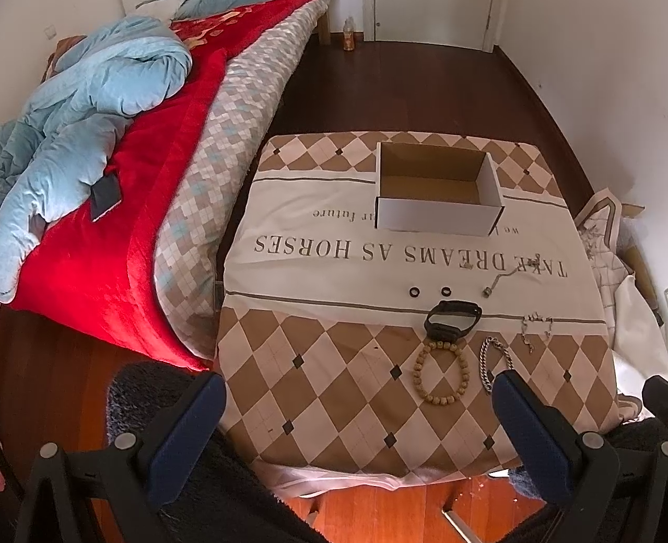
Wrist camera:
[request] Which one is more distant from the lens: the spot at (599,287) or the spot at (410,330)?
[reply] spot at (599,287)
[request] which of the spot at (321,222) and the spot at (209,45) does the camera see from farther away
[reply] spot at (209,45)
[request] I need to know: is the spot at (259,199) nearer the camera than the spot at (476,414) is? Answer yes or no.
[reply] no
[request] is the spot at (458,60) closer than 3000 mm to the camera
Answer yes or no.
[reply] yes
[request] Quick check: how far is the spot at (259,199) from the spot at (321,222)? In millimetres, please.
[reply] 124
[request] How far is the spot at (458,60) from the spot at (599,287)? In millimetres, please.
[reply] 1768
